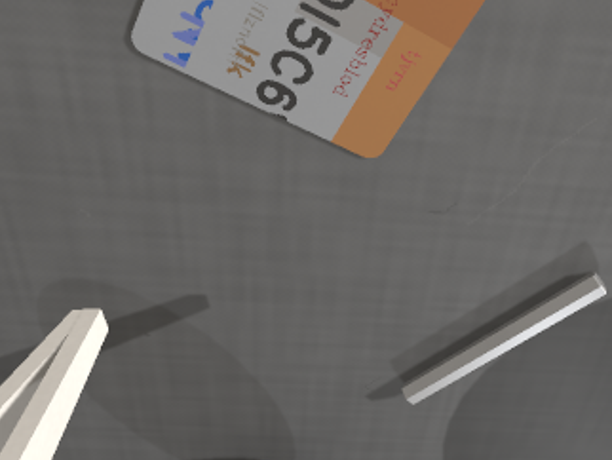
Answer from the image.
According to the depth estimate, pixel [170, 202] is 0.139 m from the camera.
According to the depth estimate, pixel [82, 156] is 0.133 m from the camera.
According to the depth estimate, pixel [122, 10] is 0.111 m from the camera.
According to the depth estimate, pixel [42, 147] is 0.132 m from the camera.
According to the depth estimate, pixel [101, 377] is 0.178 m from the camera.
